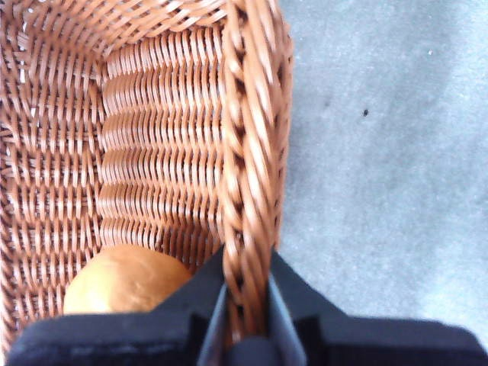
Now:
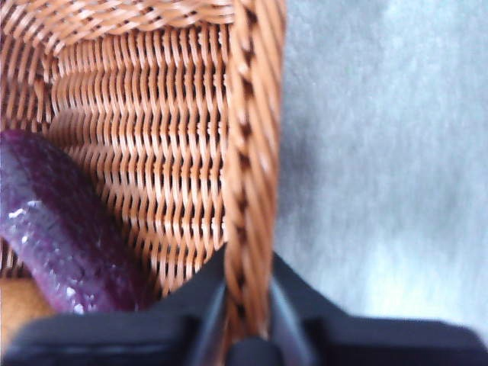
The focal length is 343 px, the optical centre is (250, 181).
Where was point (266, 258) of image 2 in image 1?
moved
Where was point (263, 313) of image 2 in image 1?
moved
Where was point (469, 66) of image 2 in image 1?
out of view
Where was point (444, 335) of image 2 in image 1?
on the gripper
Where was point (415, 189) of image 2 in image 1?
out of view
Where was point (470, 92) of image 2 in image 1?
out of view
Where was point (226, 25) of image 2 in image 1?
out of view
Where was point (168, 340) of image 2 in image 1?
on the gripper
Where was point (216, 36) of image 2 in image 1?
out of view
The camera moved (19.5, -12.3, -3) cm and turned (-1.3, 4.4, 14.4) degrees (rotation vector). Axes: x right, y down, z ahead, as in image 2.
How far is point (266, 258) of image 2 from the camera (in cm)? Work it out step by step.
In image 1: it moved, so can't triangulate
Depth ~ 9.5 cm
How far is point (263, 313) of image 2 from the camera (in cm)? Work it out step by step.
In image 1: it moved, so can't triangulate
Depth ~ 9.6 cm
